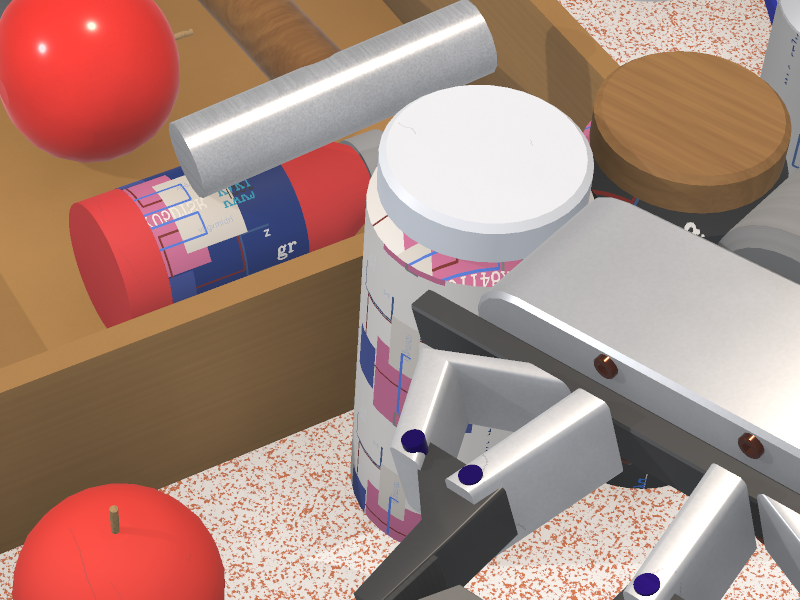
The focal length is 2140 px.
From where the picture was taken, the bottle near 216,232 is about 71.1 cm away.
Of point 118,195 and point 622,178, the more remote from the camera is point 118,195.
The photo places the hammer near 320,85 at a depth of 70.2 cm.
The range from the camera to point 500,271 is 58.6 cm.
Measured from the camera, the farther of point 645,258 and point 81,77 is point 81,77.
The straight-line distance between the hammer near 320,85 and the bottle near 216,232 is 6.0 cm.
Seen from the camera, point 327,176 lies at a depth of 73.0 cm.
